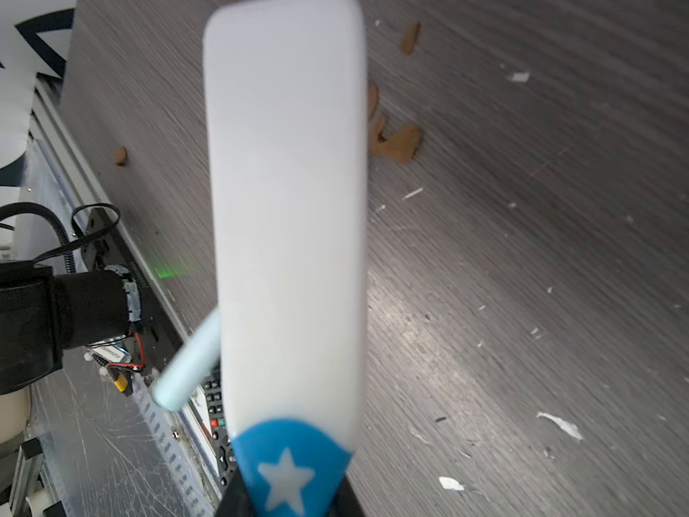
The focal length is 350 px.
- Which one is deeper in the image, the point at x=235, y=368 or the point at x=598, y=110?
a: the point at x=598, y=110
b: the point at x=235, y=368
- a: the point at x=598, y=110
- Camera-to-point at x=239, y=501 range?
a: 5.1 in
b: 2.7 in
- b: 2.7 in
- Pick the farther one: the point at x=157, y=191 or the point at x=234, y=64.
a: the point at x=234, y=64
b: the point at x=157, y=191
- b: the point at x=157, y=191
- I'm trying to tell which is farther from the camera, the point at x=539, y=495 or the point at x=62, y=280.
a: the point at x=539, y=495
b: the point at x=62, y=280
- b: the point at x=62, y=280
